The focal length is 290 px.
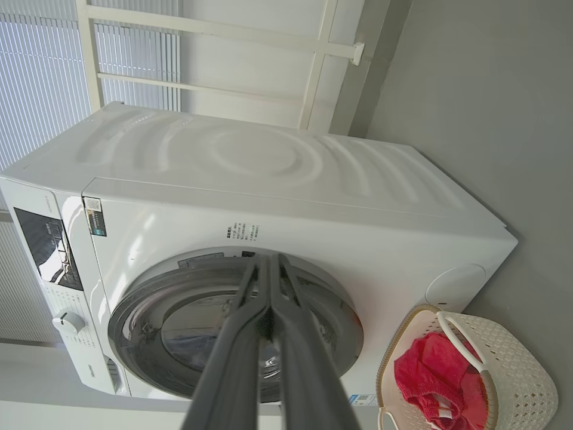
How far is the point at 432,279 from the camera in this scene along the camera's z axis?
0.56m

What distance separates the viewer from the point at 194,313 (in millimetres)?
528

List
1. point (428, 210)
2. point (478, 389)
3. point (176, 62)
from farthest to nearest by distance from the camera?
point (176, 62) → point (428, 210) → point (478, 389)

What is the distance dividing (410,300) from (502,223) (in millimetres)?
221

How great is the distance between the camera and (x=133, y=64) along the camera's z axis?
117.2 cm

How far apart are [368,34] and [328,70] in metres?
0.21

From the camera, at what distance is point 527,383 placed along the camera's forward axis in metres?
0.42

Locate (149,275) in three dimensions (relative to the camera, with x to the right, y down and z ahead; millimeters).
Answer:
(-237, 104, 482)

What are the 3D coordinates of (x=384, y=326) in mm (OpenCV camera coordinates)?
(207, 238, 627)

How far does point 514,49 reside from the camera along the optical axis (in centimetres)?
64.1

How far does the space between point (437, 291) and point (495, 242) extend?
132 millimetres

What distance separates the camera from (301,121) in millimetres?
1424

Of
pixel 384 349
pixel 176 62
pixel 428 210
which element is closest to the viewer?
pixel 428 210

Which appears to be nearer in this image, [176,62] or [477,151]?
[477,151]

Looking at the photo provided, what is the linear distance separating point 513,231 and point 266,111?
3.628 feet

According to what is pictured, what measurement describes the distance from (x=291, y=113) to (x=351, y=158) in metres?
0.75

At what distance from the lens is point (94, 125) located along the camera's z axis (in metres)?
0.67

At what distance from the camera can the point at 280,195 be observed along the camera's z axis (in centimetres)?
52.3

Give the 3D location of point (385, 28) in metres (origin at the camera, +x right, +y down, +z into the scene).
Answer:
(0.350, -0.663, 1.126)

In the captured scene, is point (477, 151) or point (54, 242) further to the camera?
point (477, 151)

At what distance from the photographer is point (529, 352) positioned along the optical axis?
512 millimetres

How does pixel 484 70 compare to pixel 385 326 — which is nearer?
pixel 385 326

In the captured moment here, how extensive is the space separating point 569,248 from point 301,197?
434 millimetres
